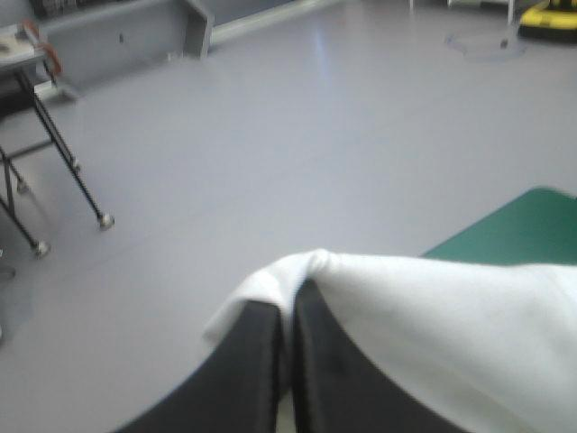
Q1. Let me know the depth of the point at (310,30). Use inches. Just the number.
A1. 187.6

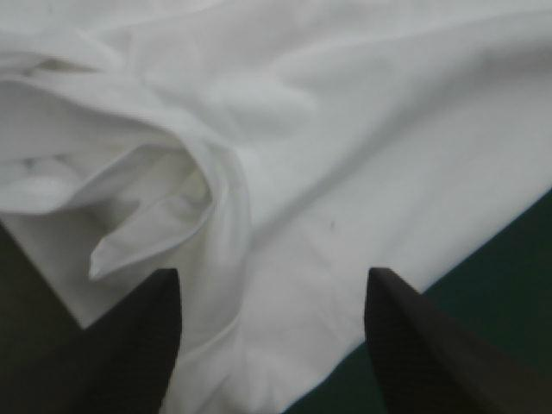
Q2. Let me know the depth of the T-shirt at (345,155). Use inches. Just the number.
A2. 8.9

